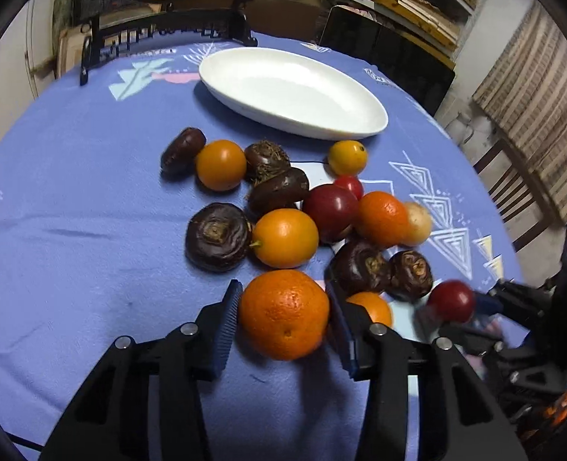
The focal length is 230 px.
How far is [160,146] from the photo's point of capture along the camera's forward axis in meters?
0.174

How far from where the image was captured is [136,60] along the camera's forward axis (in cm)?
27.4

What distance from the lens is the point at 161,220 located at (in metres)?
0.140

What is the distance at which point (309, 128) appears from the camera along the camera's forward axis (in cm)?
18.7

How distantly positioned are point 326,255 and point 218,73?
10.50 inches

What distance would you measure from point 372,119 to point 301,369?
0.296 meters

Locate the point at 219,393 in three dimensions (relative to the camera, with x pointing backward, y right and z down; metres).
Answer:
(-0.095, -0.034, 0.086)

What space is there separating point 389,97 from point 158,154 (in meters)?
0.468

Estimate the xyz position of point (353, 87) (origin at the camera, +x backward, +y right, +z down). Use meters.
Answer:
(-0.310, 0.114, -0.233)

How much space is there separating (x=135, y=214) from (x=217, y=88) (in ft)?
0.451

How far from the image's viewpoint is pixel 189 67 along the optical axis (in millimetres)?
276

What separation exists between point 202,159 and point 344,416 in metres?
0.188

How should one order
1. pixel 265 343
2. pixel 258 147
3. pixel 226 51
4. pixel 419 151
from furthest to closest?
1. pixel 419 151
2. pixel 226 51
3. pixel 258 147
4. pixel 265 343

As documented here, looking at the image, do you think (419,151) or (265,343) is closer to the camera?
(265,343)

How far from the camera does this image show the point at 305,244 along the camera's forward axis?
0.128m

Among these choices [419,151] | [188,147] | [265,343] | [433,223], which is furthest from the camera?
[419,151]

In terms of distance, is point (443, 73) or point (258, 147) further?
point (443, 73)

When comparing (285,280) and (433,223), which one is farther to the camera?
(433,223)

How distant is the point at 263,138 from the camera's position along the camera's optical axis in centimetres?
21.1

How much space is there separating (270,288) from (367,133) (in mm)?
189

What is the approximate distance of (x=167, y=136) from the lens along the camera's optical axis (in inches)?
7.17

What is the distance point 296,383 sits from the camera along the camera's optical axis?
107 mm

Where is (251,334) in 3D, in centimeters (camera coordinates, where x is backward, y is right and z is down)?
(-9.5, -1.5, 4.7)
